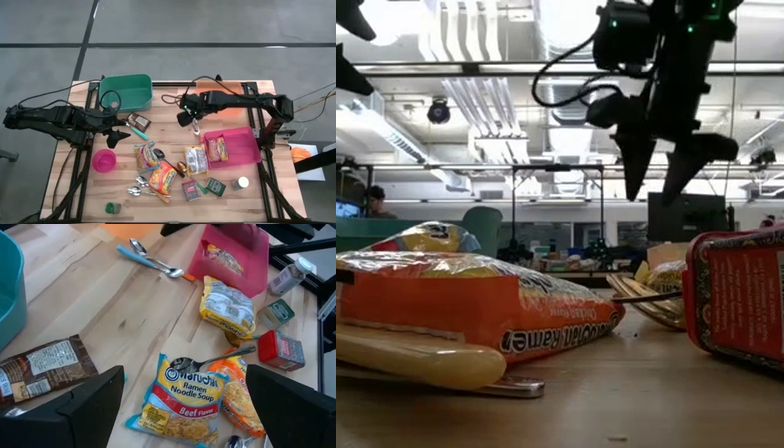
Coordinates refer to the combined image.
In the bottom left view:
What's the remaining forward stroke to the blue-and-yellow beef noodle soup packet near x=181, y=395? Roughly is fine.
About 5 inches along the axis.
